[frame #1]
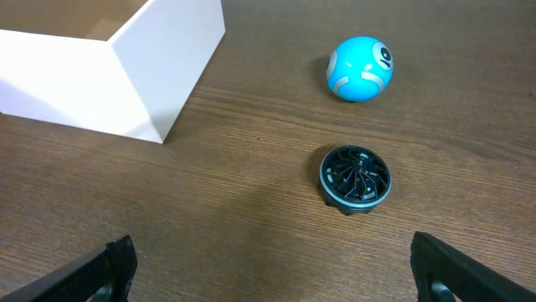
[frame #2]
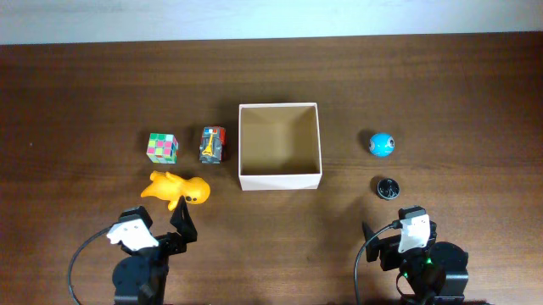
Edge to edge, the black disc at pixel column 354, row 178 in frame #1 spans 5 cm.
